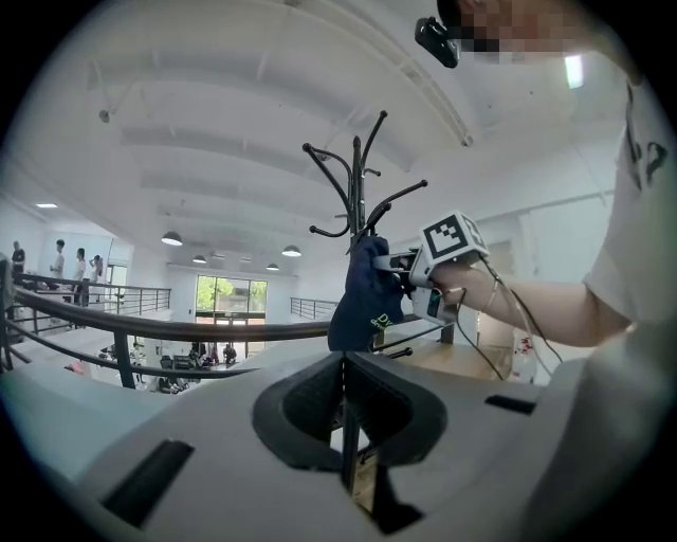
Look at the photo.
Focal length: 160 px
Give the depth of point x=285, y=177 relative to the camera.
292.8 cm
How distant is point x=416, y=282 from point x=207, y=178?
428.6 cm
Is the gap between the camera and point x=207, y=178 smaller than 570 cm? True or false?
True
